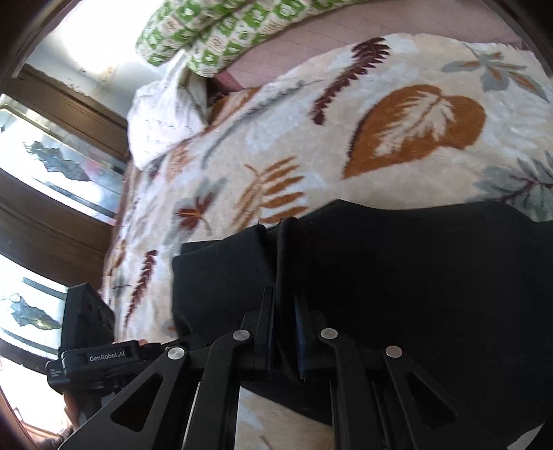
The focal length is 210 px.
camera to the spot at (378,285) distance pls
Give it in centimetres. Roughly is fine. Approximately 11 centimetres.
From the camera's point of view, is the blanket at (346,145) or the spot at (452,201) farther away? The blanket at (346,145).
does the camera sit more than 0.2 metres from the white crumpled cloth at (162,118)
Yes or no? Yes.
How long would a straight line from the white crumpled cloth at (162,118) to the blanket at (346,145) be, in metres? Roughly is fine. Approximately 0.47 metres.
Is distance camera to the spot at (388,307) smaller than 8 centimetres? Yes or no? No.
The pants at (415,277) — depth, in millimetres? Approximately 104 millimetres.
